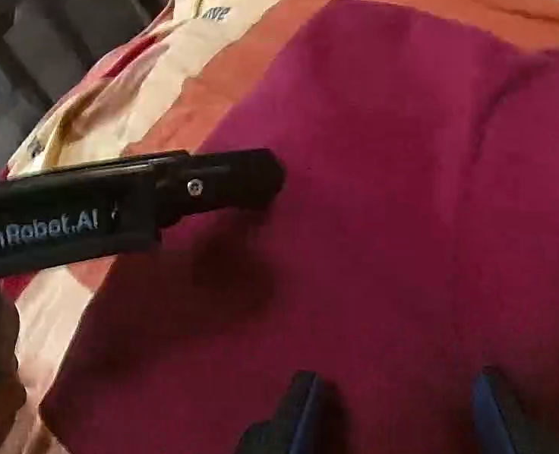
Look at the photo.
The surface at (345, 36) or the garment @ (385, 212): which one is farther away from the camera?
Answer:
The surface at (345, 36)
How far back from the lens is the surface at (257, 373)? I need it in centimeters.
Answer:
13.7 cm
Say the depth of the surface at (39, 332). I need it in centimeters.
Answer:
28.8 cm
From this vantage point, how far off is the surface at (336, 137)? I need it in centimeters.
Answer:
17.3 cm
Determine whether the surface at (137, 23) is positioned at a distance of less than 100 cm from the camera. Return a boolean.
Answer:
False
